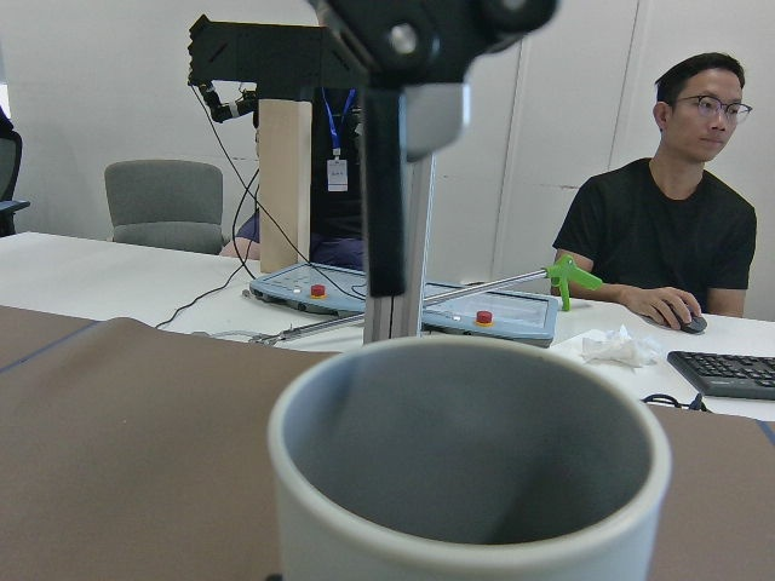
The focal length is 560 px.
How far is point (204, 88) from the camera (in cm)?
130.4
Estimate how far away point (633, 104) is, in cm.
227.2
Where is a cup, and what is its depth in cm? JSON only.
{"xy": [461, 459], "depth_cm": 16.1}
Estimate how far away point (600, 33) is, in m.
2.215
